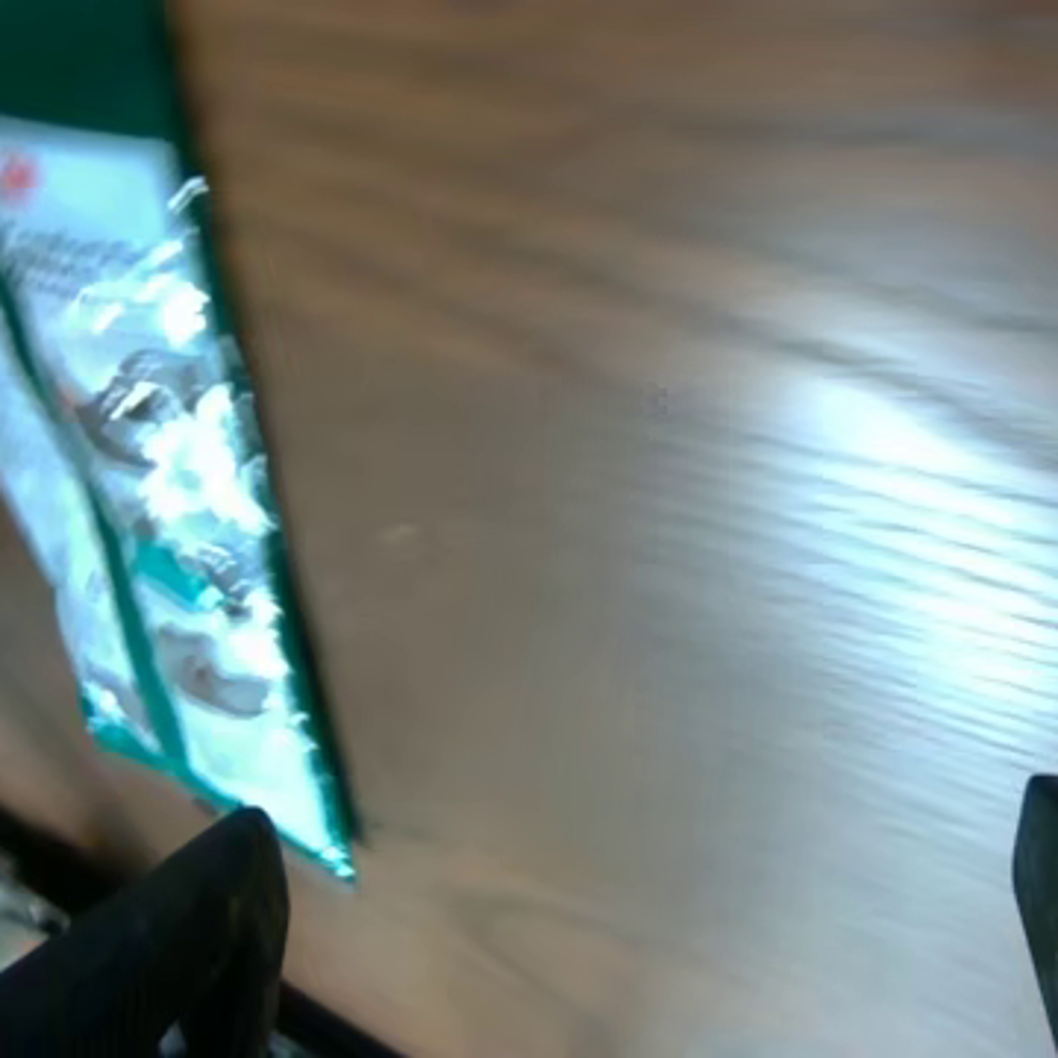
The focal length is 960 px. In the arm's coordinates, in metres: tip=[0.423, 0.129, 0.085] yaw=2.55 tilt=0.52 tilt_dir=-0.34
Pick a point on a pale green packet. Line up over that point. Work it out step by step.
Pale green packet: pixel (19, 113)
Spot straight below the gripper: (894, 472)
Offset right in the image ≈ -0.213 m
Offset up in the image ≈ 0.045 m
Image right, in the arm's axes = (cos(yaw), sin(yaw)) = (cos(2.55), sin(2.55)) = (-0.830, 0.558)
Image up, in the arm's axes = (-sin(yaw), cos(yaw)) = (-0.558, -0.830)
Move = offset right * image right + offset up * image up = -0.213 * (-0.830, 0.558) + 0.045 * (-0.558, -0.830) = (0.152, -0.156) m
New position = tip + move = (0.423, 0.129) + (0.152, -0.156) = (0.575, -0.027) m
Distance to move = sqrt(0.152^2 + (-0.156)^2) = 0.218 m
Lined up before the move (within 0.02 m)? 0.218 >= 0.02, so no
